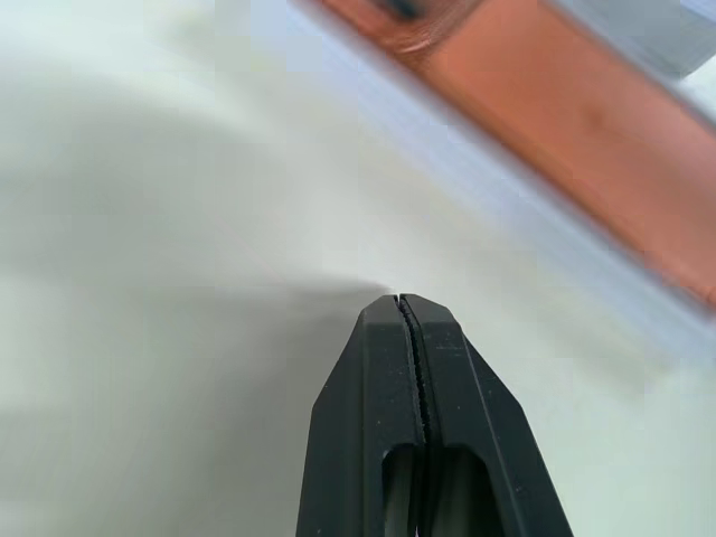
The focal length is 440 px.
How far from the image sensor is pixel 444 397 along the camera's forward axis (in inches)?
2.46

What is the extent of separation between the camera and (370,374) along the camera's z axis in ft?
0.215

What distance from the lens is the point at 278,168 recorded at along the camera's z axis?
0.109 m

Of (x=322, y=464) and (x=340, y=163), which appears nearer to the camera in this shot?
(x=322, y=464)

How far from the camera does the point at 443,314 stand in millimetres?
80

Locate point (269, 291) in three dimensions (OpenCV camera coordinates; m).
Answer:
(-0.020, 0.005, 0.100)

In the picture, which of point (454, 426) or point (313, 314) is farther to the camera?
point (313, 314)

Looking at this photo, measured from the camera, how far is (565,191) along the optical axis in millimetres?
106

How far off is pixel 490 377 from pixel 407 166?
6.2 centimetres

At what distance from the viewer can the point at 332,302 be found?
0.104 metres

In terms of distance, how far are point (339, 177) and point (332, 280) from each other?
26 millimetres

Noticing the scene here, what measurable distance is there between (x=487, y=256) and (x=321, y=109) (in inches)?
2.21

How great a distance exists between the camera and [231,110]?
0.360ft

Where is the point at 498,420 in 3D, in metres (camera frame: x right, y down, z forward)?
(0.020, 0.021, 0.061)

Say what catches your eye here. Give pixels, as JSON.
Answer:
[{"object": "phone", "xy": [558, 112]}]

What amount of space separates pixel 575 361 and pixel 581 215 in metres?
0.036

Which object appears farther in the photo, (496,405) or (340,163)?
(340,163)

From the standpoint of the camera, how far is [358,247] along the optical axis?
0.107 m
